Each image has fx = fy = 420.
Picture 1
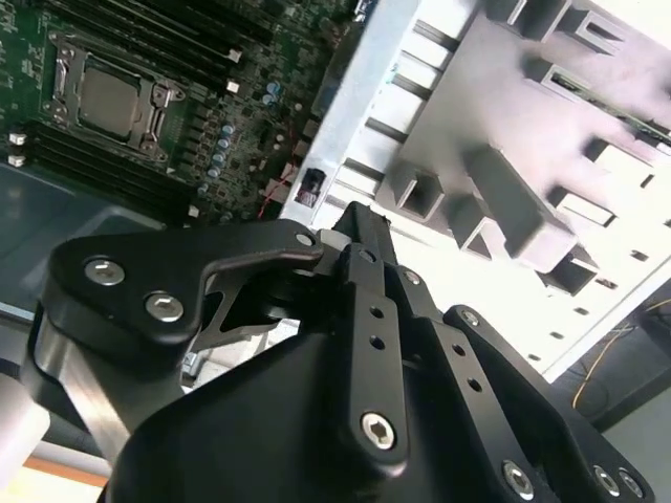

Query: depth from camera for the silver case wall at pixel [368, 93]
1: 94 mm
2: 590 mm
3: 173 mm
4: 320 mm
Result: 3
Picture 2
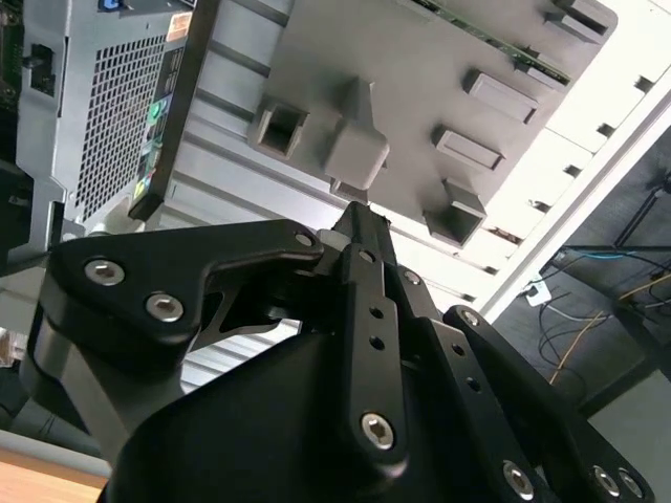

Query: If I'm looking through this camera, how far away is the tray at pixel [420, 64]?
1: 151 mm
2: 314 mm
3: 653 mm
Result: 2
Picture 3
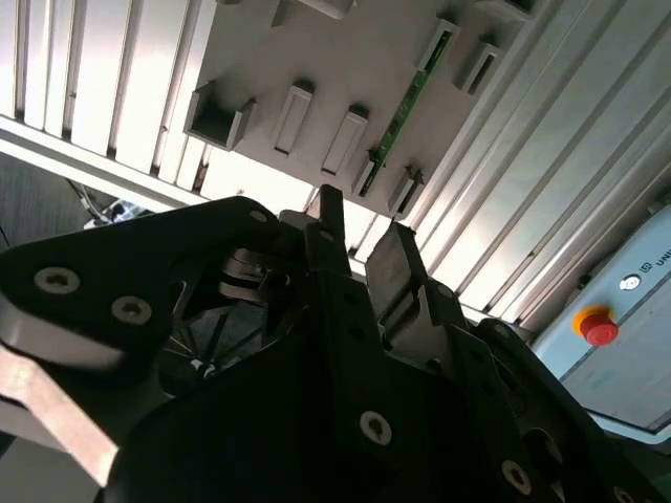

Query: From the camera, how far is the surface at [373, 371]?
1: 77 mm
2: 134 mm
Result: 1
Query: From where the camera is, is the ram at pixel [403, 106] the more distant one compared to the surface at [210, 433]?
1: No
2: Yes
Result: 2
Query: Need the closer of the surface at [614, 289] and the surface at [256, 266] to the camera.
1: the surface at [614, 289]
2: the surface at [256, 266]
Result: 2
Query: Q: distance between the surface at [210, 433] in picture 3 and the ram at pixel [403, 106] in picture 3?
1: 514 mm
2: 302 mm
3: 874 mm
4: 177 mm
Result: 2
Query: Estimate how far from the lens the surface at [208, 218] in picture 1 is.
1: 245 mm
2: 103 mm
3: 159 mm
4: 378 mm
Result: 4
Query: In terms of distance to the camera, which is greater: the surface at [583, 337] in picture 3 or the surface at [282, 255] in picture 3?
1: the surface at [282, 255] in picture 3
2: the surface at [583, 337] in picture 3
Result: 2
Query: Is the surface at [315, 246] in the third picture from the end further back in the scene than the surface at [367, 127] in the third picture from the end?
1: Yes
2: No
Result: 2
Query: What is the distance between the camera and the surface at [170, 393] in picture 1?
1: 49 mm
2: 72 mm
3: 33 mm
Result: 2
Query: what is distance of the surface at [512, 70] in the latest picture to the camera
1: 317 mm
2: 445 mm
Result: 1
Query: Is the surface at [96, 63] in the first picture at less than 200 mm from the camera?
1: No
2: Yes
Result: 1
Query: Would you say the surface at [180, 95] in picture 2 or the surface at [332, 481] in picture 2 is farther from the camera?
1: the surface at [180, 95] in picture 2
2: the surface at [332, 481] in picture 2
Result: 1
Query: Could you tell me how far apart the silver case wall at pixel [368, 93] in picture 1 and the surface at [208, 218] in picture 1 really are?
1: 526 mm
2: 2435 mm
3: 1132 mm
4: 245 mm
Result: 4
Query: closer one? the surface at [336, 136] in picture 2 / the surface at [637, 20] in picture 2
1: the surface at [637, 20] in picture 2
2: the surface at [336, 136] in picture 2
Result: 2
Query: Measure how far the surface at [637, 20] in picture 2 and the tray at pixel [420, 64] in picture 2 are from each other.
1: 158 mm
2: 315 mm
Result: 1
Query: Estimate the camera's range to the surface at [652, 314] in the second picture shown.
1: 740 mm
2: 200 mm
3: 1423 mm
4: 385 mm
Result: 3
